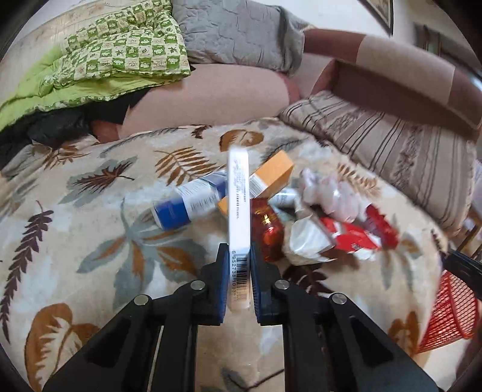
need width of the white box I'd estimate 14 millimetres.
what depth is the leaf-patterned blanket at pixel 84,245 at 161 millimetres from the camera.
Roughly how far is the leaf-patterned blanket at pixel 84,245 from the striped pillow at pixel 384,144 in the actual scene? ~728 millimetres
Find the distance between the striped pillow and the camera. Somewhere near 429 millimetres.
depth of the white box 116 millimetres or so.
